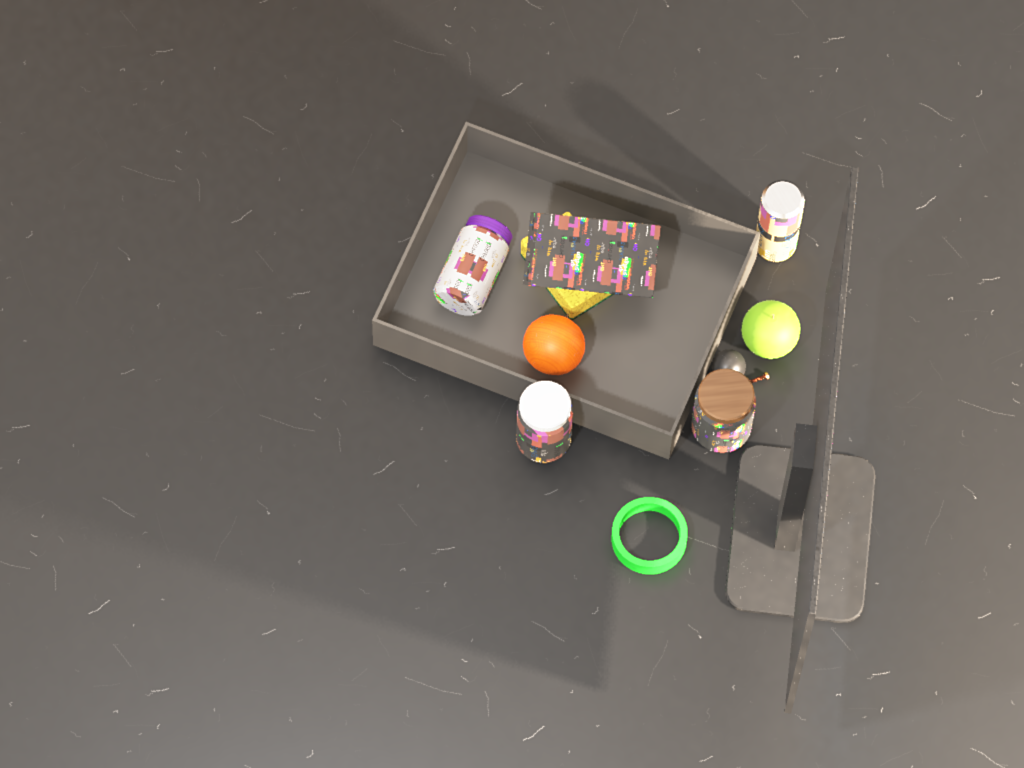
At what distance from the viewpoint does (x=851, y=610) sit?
190.19 inches

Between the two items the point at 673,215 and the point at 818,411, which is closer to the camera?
the point at 818,411

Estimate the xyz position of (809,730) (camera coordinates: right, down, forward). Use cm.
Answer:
(35.9, 41.8, 477.9)

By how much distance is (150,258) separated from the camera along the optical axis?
16.456 ft

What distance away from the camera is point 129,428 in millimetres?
4923

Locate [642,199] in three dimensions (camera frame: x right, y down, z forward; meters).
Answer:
(0.165, -0.233, 5.000)

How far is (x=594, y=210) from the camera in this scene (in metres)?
5.049

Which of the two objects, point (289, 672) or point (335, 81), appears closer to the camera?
point (289, 672)

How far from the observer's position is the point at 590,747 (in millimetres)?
4767

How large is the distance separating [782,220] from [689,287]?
0.549 ft

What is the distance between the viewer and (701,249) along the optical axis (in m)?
5.029

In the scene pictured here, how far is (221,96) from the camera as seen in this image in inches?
201.13

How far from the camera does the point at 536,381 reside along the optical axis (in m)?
4.875

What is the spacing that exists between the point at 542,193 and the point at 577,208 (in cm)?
4.9

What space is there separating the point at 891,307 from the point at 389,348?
637 mm

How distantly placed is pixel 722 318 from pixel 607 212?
0.238 meters
